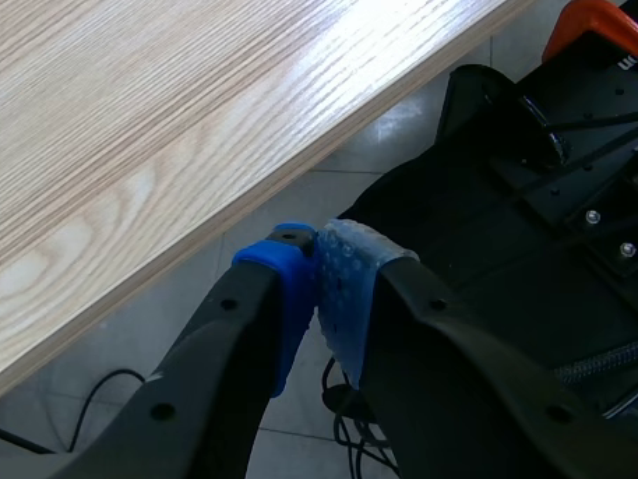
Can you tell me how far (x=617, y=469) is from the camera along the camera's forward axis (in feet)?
0.193

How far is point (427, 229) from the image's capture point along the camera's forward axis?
0.422 m

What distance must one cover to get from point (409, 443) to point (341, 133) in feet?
0.453

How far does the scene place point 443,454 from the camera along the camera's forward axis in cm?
8.1

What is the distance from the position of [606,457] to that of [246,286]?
0.056 metres

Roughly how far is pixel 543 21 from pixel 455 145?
748mm

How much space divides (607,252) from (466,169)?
0.368ft

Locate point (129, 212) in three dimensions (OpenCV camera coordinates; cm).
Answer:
(-7.2, -1.0, 20.4)

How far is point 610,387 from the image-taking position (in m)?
0.354

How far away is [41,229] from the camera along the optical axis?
207 millimetres

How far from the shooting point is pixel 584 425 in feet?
0.213

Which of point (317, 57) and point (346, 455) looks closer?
point (317, 57)

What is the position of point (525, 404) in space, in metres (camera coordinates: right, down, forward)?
(0.024, 0.019, 0.067)

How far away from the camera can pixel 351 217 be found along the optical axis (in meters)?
0.436

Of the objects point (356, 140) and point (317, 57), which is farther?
point (356, 140)

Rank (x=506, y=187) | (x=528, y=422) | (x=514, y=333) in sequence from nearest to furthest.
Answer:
(x=528, y=422)
(x=514, y=333)
(x=506, y=187)

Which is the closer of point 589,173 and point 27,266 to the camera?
point 27,266

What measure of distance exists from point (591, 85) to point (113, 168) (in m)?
0.377

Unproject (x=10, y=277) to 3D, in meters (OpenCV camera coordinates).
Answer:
(-0.119, 0.015, 0.203)

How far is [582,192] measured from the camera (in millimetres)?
408

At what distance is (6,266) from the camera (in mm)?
204

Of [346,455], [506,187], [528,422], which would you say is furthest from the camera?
[346,455]

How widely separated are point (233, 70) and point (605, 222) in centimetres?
29.6
